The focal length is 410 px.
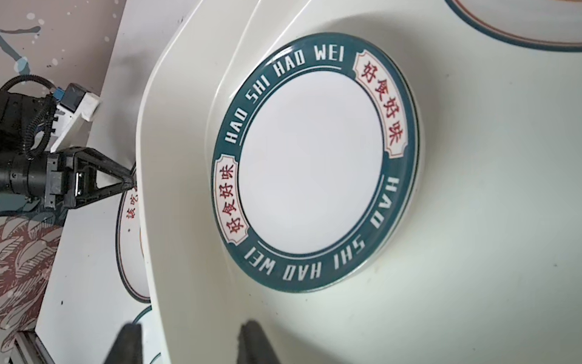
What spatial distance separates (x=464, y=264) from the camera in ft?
0.89

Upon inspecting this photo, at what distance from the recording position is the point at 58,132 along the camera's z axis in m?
0.48

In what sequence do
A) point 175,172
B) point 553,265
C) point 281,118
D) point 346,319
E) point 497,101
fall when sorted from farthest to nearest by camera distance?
point 175,172 → point 281,118 → point 346,319 → point 497,101 → point 553,265

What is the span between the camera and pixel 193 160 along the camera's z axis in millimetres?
404

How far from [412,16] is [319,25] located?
0.08 metres

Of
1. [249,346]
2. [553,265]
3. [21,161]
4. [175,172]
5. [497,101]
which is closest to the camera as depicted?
[249,346]

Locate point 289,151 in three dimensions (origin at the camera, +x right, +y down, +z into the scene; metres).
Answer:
(-0.003, -0.024, 0.340)

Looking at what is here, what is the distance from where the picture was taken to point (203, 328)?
0.32m

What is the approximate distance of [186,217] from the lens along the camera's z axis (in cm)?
36.6

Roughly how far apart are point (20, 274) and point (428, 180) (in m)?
0.72

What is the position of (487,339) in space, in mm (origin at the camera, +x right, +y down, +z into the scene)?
(95, 72, 259)

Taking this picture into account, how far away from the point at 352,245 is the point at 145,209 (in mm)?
171

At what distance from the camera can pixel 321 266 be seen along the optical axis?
288mm

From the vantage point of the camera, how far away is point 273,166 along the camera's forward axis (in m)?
0.34

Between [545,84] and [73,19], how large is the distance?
74.2cm

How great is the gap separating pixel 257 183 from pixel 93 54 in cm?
57.6

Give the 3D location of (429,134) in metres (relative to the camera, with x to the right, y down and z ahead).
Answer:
(0.085, -0.031, 0.293)

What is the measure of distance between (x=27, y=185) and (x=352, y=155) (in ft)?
1.32

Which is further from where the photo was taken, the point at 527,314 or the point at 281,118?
the point at 281,118

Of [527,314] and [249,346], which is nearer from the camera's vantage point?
[249,346]

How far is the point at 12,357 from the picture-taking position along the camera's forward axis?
2.250 ft

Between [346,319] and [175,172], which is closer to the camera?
[346,319]

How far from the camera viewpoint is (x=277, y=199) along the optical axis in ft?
1.10
